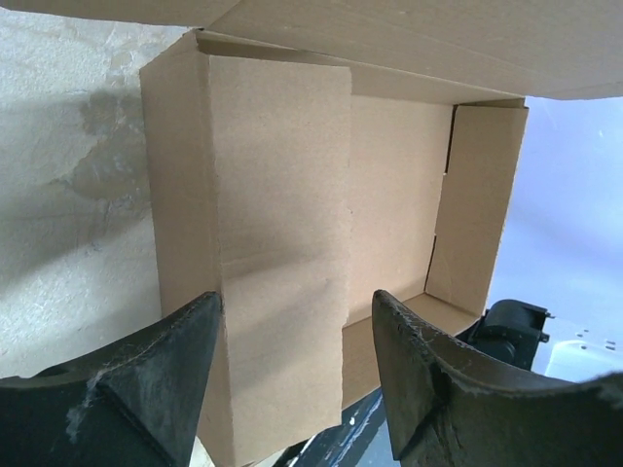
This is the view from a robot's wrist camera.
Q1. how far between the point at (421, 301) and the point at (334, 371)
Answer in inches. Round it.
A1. 8 in.

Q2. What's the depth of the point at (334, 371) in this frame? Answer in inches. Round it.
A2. 8 in.

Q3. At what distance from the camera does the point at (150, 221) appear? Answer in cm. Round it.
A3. 19 cm.

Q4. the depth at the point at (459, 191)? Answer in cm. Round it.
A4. 35 cm.

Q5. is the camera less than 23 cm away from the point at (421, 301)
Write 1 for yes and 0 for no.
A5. 0

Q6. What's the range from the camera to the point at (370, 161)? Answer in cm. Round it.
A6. 29 cm.

